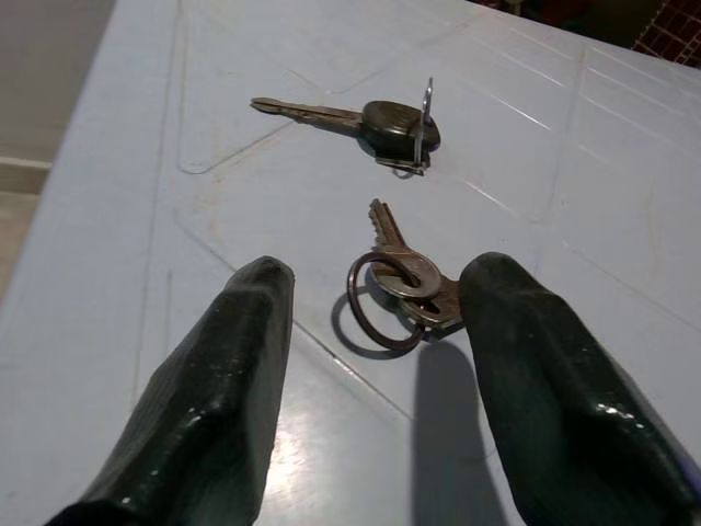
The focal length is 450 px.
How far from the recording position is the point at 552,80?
31.8 centimetres

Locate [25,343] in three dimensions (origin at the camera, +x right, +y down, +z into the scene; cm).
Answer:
(-6.8, 1.9, 9.3)

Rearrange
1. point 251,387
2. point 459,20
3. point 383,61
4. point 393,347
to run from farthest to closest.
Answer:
point 459,20
point 383,61
point 393,347
point 251,387

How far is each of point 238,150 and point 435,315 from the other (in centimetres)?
9.2

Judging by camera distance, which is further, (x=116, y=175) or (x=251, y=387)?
(x=116, y=175)

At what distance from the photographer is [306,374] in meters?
0.106

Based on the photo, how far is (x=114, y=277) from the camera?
110mm

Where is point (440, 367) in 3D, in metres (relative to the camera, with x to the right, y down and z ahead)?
(0.025, 0.030, 0.117)

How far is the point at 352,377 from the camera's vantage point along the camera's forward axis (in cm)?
10.8

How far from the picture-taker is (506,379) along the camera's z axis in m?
0.078

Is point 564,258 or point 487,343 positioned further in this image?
point 564,258

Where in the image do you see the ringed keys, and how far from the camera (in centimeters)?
(401, 288), 12.3 centimeters

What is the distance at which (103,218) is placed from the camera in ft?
0.400

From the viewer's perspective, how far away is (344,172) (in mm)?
169

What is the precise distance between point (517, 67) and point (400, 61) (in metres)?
0.113

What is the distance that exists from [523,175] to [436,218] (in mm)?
64

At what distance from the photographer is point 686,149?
297 millimetres

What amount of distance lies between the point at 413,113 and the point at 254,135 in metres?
0.066
